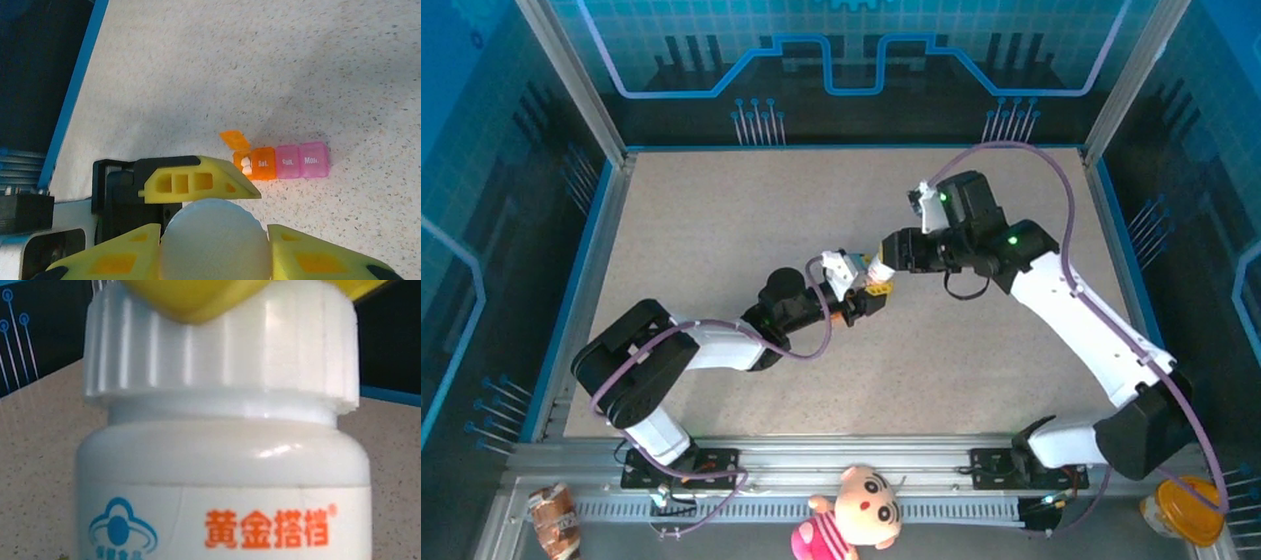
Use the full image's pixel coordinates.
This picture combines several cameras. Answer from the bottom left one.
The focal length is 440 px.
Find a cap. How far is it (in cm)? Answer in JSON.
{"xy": [222, 359], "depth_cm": 4.9}
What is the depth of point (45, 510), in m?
0.396
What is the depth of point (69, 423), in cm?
53.9
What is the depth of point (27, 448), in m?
0.488
